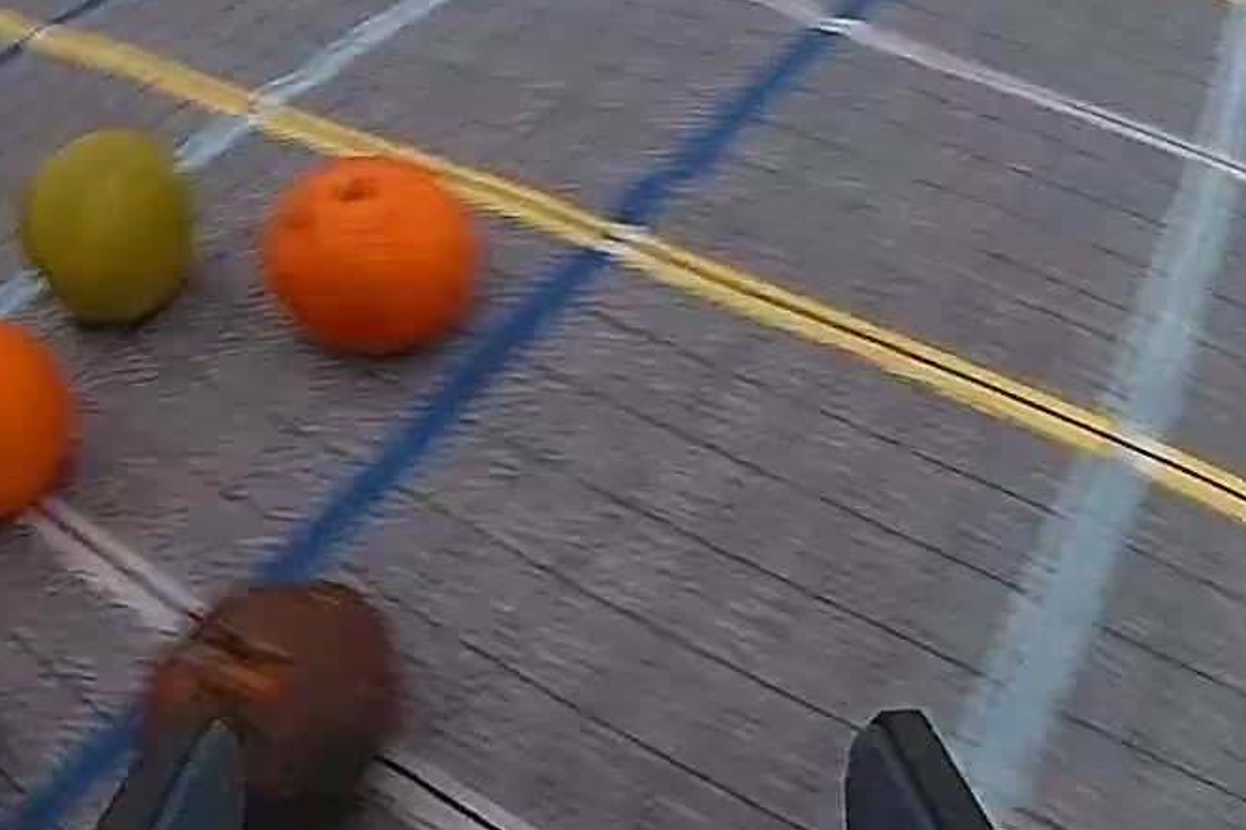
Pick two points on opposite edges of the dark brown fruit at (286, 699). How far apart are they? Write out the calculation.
Real size ≈ 2.9 cm
Opposite edges: (207, 614), (362, 780)
Size in the image = √((362 - 207)² + (780 - 614)²) = 227 px
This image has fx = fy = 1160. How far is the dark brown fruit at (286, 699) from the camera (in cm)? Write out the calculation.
Depth = focal length × real size / size in the image = 1160 × 2.9 / 227 = 14.8 cm
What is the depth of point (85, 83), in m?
0.293
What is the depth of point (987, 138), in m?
0.246
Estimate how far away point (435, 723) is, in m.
0.157
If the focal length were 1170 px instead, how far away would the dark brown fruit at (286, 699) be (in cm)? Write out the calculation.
Depth = focal length × real size / size in the image = 1170 × 2.9 / 227 = 14.9 cm
